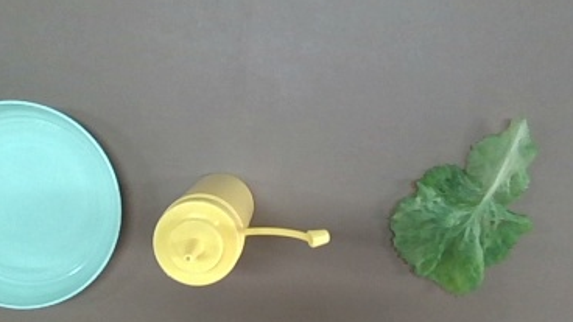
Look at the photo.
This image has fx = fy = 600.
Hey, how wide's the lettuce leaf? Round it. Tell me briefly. Something like 4 inches.
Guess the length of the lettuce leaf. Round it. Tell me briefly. Probably 6 inches.
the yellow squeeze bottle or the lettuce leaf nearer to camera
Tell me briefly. The yellow squeeze bottle.
